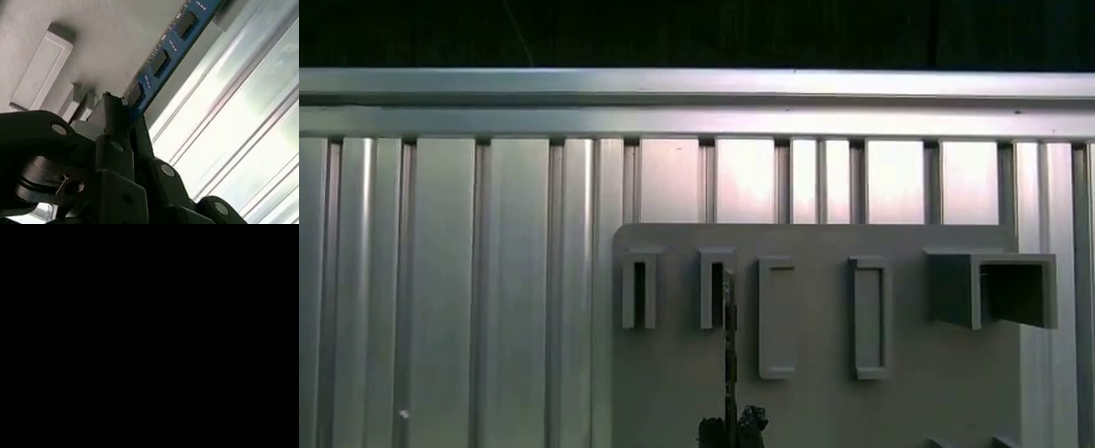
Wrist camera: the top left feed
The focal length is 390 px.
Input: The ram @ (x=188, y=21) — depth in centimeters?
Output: 15.2
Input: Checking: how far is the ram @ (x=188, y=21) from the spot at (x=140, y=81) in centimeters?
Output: 3.1
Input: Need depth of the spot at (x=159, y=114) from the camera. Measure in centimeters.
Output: 25.9
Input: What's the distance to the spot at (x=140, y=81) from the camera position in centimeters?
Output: 16.4
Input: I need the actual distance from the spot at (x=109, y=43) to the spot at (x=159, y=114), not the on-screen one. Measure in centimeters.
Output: 5.8
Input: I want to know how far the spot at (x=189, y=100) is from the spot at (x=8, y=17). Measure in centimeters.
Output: 12.6
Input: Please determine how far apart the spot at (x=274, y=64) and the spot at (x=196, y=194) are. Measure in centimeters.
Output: 11.0
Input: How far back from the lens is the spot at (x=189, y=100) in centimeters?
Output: 26.4
